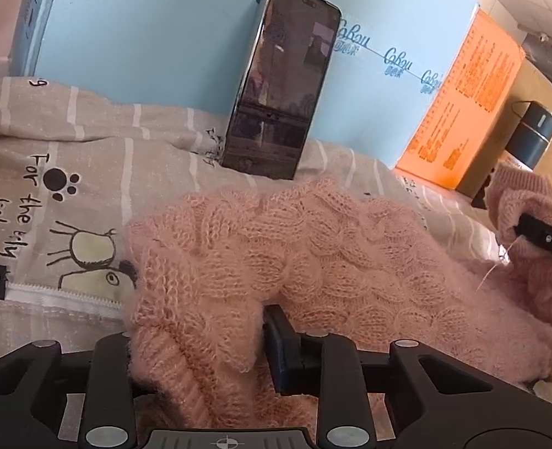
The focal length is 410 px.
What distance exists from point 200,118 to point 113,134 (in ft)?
0.287

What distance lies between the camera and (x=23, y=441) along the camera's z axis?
0.051m

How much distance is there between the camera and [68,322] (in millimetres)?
139

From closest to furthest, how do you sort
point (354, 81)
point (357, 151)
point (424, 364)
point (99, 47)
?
point (424, 364) → point (99, 47) → point (354, 81) → point (357, 151)

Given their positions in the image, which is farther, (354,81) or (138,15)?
(354,81)

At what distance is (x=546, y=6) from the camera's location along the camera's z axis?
3.710 m

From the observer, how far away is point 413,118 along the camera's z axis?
1.648ft

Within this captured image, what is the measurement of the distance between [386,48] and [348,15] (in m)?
0.072

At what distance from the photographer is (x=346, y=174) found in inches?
15.95

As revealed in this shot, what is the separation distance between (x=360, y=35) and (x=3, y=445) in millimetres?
399

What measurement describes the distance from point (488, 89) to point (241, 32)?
1.601 ft

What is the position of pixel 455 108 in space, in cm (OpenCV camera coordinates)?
(28.9, -18.0, 59.3)

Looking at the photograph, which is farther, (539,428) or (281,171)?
(281,171)

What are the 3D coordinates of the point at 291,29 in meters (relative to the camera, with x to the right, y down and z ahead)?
(0.014, -0.149, 0.291)

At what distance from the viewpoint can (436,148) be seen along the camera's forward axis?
0.627m

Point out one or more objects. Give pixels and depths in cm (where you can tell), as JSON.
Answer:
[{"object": "striped cartoon-print bedsheet", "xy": [34, 145], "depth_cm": 19.7}, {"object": "fluffy pink cable-knit sweater", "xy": [315, 256]}]

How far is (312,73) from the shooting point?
31.9 centimetres

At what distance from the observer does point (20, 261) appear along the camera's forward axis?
14.7 centimetres
